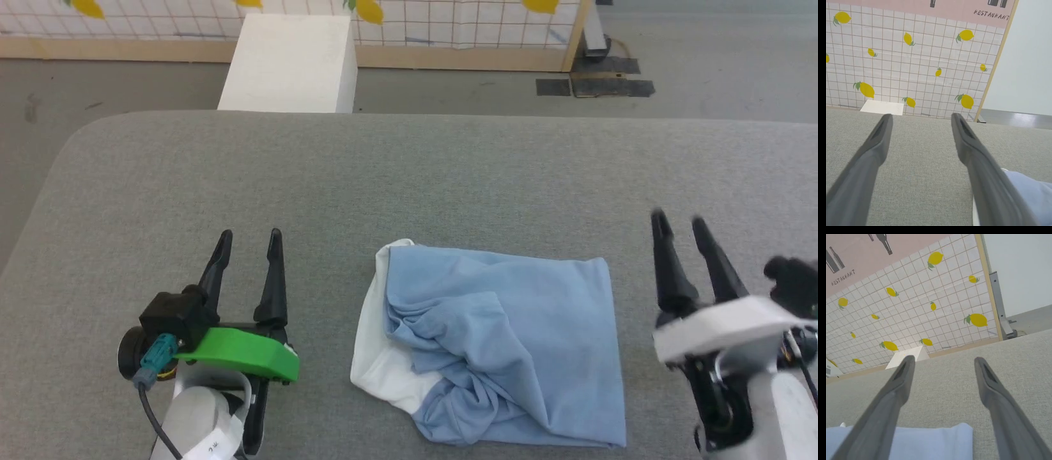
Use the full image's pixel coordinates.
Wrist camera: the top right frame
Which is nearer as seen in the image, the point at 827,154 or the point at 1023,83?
the point at 827,154

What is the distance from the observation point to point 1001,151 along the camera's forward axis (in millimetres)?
341

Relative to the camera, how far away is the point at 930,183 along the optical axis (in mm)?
234

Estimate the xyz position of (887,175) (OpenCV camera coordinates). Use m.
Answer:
(-0.078, 0.096, 0.226)

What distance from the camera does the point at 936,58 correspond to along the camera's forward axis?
2.611 ft

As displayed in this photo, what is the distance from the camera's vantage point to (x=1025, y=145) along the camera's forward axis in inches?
15.02

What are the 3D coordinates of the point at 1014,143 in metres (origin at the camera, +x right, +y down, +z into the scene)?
(0.170, 0.070, 0.378)

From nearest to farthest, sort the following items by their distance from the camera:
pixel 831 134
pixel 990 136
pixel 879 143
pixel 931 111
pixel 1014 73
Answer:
pixel 879 143
pixel 831 134
pixel 990 136
pixel 931 111
pixel 1014 73

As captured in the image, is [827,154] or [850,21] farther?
[850,21]

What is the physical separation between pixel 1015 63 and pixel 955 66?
1.580ft

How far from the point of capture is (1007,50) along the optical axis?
3.335ft

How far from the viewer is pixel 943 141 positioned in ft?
1.08

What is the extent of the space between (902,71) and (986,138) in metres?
0.60

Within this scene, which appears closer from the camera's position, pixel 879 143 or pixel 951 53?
pixel 879 143

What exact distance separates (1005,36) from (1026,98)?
599 millimetres

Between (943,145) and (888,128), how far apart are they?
235mm

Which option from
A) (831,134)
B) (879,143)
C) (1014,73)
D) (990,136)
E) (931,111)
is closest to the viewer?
(879,143)

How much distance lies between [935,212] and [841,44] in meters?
0.83

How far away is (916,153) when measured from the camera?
0.28 meters

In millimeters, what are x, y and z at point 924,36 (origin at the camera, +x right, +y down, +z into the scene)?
(-70, -376, 734)

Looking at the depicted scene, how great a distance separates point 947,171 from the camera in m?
0.26

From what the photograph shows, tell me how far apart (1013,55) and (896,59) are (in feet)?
2.47

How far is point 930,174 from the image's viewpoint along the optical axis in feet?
0.81
